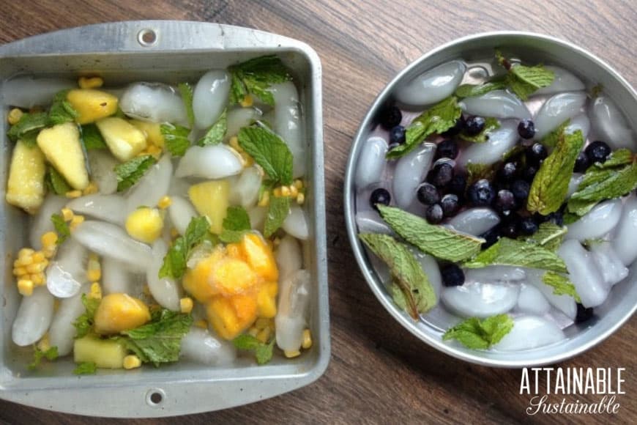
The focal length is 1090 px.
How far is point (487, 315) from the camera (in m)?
0.720
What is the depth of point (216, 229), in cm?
70.4
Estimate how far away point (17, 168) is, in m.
0.694
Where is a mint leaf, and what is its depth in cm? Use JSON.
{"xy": [431, 235], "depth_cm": 70.4}
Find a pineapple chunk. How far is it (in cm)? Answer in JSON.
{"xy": [26, 177], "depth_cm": 69.6}
